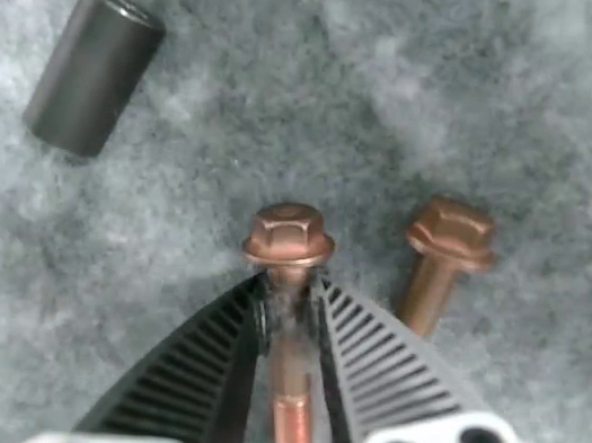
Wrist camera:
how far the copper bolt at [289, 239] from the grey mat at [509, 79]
0.056 m

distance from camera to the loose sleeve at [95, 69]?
0.105 m

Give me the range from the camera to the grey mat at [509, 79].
0.104 m

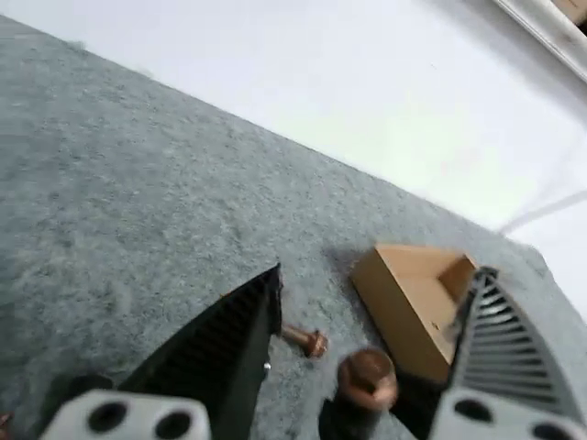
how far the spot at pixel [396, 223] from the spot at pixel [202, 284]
0.301 m

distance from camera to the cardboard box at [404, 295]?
0.315 m

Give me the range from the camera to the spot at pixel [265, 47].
0.422 m

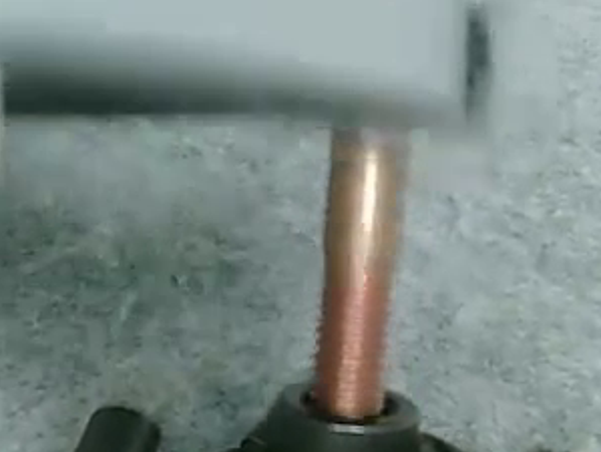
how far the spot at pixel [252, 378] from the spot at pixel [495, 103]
0.179 m

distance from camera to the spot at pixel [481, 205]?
0.316 m

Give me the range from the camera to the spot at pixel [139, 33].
0.066 m

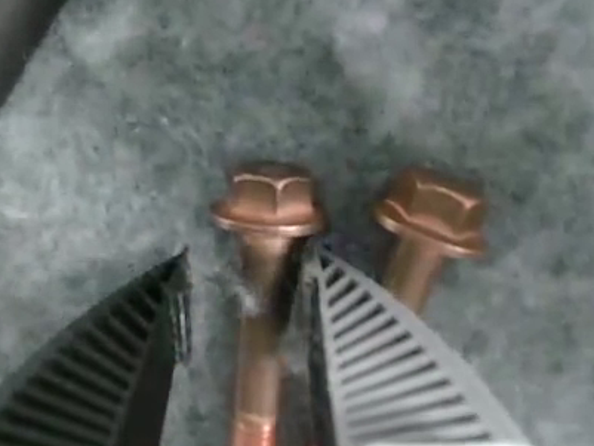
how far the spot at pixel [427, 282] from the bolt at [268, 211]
0.029 m

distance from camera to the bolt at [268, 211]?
0.112 m

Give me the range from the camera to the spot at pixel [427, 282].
0.116 m

